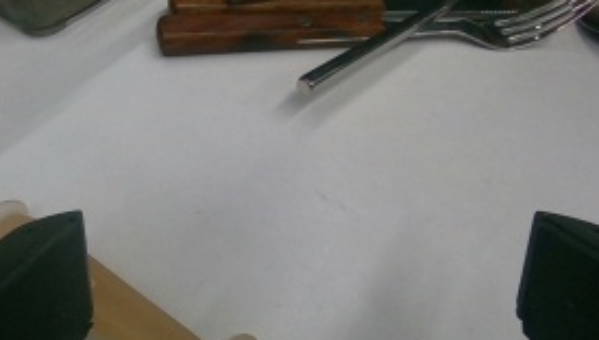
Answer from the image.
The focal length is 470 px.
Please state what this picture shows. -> The picture shows a white surface with wooden-handled utensils and a metal fork near the top, viewed between two dark gripper fingers.
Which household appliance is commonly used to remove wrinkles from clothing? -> A clothes iron.
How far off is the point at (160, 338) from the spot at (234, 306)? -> 2.5 centimetres.
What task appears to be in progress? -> A gripper appears to be handling or sorting utensils on a white surface, although the exact task is unclear.
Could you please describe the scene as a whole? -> Two dark gripper fingers extend into view from the lower left and lower right, above a largely empty white surface. Utensils with brown wooden handles lie at the top alongside a shiny metal fork and a slender metal rod or handle. A tan object is partly visible at the lower left, and part of a dark, greenish item appears in the upper left corner.
